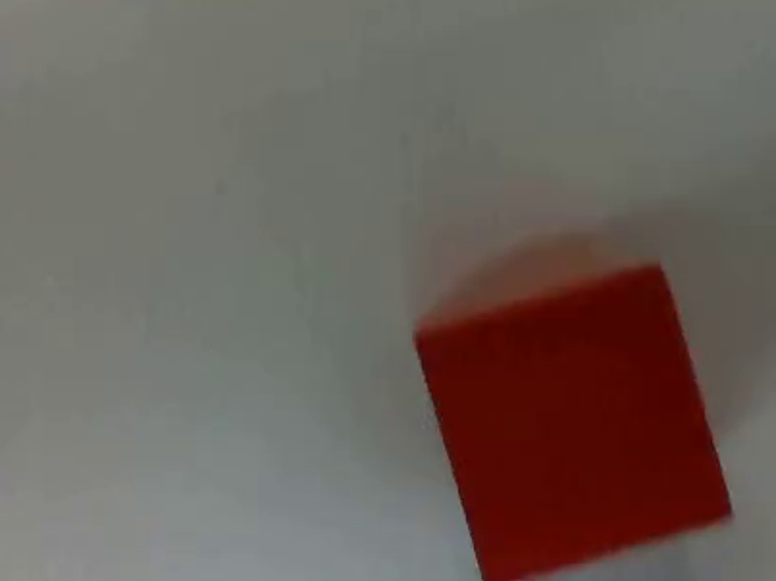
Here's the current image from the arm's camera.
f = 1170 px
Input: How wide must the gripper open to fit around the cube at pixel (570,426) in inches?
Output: 1.8 inches.
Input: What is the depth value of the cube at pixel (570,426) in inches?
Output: 8.0 inches.
